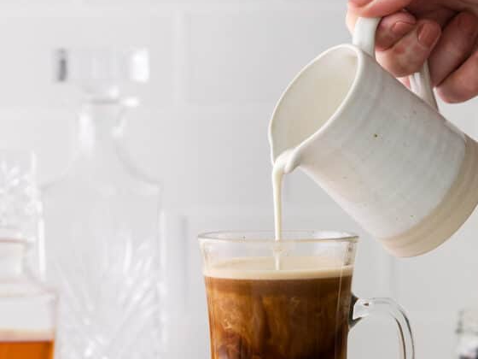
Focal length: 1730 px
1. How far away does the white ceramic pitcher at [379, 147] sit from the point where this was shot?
Approximately 760 millimeters.
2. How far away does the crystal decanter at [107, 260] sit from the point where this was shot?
Approximately 1084 millimeters.
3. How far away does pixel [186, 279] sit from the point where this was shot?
Approximately 1143 millimeters.
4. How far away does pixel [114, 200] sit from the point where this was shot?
Approximately 1082 millimeters.
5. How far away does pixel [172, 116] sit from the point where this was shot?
Approximately 1139 millimeters.
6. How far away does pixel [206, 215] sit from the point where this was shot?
Approximately 1143 millimeters.
